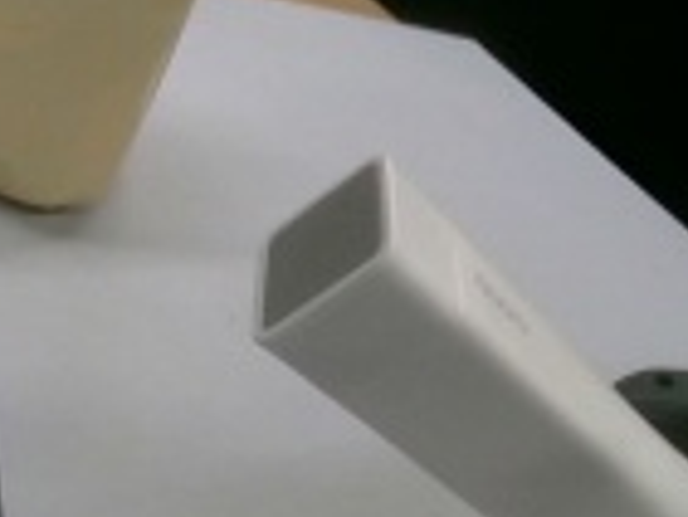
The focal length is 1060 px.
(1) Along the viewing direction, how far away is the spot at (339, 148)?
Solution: approx. 421 millimeters
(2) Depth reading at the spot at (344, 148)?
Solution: approx. 423 millimeters
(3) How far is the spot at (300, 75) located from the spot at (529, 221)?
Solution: approx. 118 millimeters
